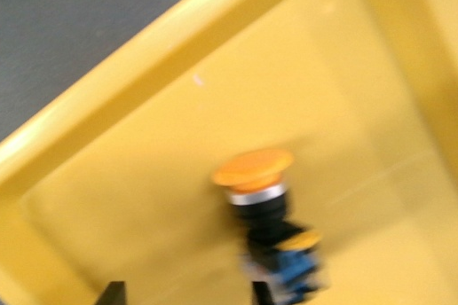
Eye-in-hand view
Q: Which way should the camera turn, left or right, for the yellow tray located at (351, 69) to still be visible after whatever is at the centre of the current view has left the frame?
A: Right.
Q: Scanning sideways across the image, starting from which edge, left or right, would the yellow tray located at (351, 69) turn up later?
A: Left.
